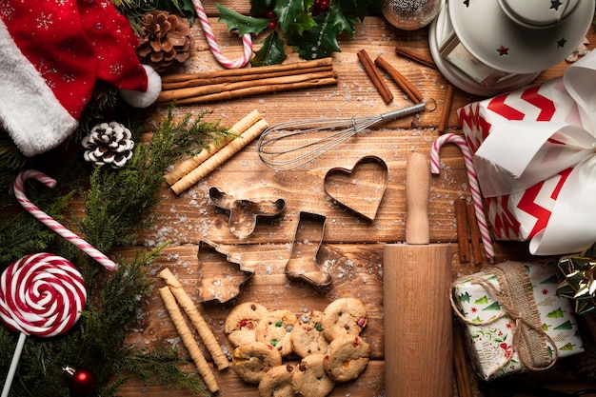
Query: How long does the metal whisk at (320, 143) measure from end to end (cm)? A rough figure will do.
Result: ~20 centimeters.
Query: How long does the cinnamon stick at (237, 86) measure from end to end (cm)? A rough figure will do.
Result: ~19 centimeters.
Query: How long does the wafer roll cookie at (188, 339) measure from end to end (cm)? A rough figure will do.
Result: ~12 centimeters.
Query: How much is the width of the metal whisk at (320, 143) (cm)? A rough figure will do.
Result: ~4 centimeters.
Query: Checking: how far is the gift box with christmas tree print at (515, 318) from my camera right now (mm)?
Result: ~849 millimeters.
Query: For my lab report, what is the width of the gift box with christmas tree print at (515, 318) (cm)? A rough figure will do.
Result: ~13 centimeters.
